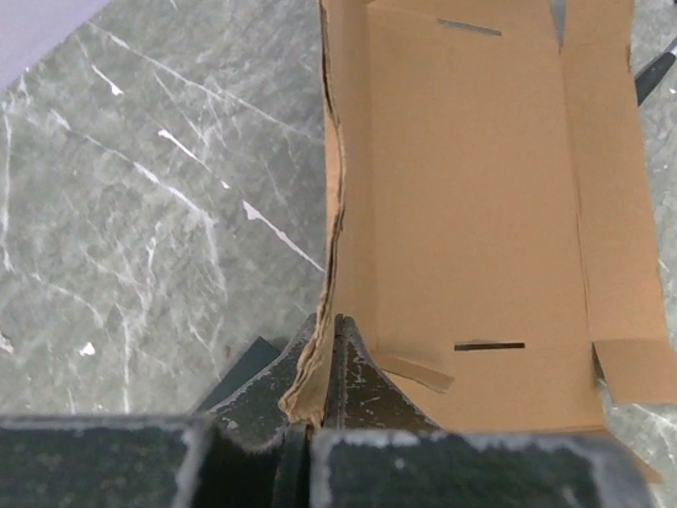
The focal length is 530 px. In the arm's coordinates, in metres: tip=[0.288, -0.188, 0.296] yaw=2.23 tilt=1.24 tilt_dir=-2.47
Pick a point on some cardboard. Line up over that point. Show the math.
Cardboard: pixel (493, 277)
Going straight down, the gripper lands at: (368, 411)
Offset right in the image ~ 0.094 m
Offset up in the image ~ 0.093 m
Image right, in the arm's axes = (cos(yaw), sin(yaw)) = (cos(2.23), sin(2.23)) = (-0.612, 0.790)
Image up, in the arm's axes = (-sin(yaw), cos(yaw)) = (-0.790, -0.612)
Move = offset right * image right + offset up * image up = 0.094 * (-0.612, 0.790) + 0.093 * (-0.790, -0.612) = (-0.131, 0.017) m
Goal = tip + move = (0.288, -0.188) + (-0.131, 0.017) = (0.157, -0.171) m
Distance to move = sqrt((-0.131)**2 + 0.017**2) = 0.132 m
Lined up before the move (within 0.02 m)? 0.132 >= 0.02, so no
